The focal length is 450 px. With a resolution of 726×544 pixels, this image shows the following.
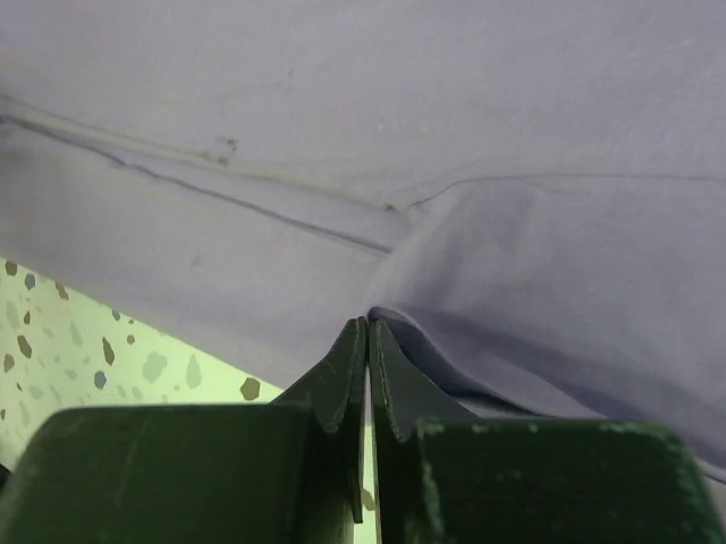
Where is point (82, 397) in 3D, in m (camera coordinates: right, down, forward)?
(-0.215, 0.088, 0.328)

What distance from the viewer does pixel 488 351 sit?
0.176 m

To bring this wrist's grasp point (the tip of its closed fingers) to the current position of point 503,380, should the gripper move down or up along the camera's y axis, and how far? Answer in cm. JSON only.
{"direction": "down", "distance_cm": 2.1}

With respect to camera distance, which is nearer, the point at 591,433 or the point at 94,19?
the point at 591,433

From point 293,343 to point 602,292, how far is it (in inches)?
5.70

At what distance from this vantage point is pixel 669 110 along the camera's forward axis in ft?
0.478

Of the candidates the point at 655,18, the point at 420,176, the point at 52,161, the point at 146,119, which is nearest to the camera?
the point at 655,18

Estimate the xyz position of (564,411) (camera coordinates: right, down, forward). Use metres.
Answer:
(0.070, 0.048, 0.161)

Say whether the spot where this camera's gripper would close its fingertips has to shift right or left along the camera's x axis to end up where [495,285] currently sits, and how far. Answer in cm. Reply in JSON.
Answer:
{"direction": "right", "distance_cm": 4.9}

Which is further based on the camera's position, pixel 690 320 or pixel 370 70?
pixel 370 70

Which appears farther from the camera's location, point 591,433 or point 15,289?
point 15,289

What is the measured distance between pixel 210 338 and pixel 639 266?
0.707 feet

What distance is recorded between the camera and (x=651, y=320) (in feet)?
0.498

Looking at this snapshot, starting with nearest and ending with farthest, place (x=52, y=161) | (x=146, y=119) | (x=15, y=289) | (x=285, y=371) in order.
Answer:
(x=285, y=371)
(x=146, y=119)
(x=52, y=161)
(x=15, y=289)

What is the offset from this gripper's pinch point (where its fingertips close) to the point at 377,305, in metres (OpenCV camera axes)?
(0.004, -0.006, 0.046)

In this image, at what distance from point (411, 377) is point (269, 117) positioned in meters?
0.165

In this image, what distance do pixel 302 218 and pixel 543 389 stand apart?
0.131 meters

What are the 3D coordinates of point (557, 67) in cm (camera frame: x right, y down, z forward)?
(6.6, -7.6, 15.8)

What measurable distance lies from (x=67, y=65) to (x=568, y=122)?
0.302 metres

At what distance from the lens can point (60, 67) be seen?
28.4 cm

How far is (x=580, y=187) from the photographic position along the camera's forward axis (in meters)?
0.160

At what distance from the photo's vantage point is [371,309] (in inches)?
7.70

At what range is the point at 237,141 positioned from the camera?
225mm

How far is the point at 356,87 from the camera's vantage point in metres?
0.192

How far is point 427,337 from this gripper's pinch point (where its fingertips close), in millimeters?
37

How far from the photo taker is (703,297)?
14.6cm

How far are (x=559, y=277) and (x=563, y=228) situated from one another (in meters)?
0.018
